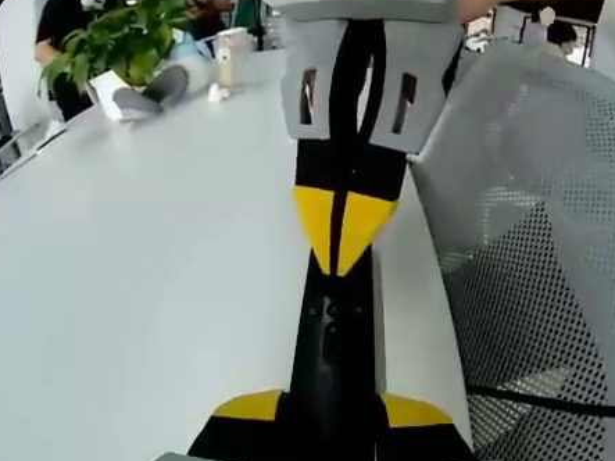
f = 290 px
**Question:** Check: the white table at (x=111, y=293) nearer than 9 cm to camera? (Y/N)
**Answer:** N.

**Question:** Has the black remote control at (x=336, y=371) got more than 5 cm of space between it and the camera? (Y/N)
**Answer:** Y.

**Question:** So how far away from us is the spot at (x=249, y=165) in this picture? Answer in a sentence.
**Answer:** Its depth is about 28.5 cm.

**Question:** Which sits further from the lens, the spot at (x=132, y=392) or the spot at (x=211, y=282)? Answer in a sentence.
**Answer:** The spot at (x=211, y=282) is more distant.

